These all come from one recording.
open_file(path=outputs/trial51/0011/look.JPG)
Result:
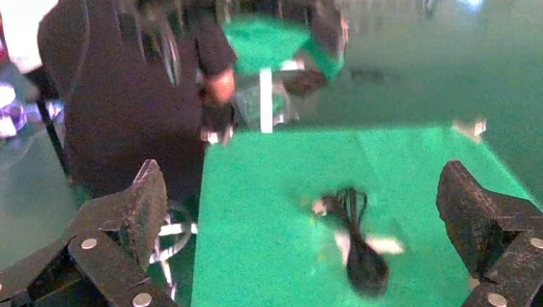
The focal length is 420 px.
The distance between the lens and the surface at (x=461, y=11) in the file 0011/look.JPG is 3.72 metres.
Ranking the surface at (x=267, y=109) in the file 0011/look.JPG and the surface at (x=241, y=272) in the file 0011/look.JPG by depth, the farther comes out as the surface at (x=267, y=109) in the file 0011/look.JPG.
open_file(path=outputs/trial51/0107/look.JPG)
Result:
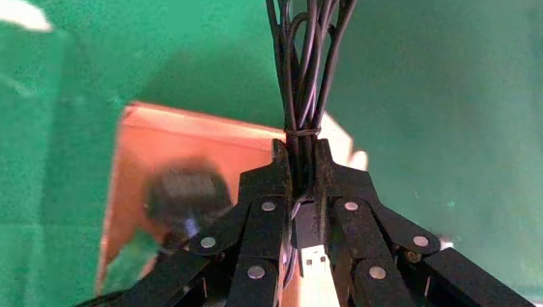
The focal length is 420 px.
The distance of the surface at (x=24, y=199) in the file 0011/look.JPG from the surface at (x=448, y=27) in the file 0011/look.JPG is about 3.26 metres.
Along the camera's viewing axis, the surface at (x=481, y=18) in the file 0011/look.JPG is 3.58 metres out.
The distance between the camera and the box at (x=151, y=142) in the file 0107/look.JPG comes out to 0.42 metres.
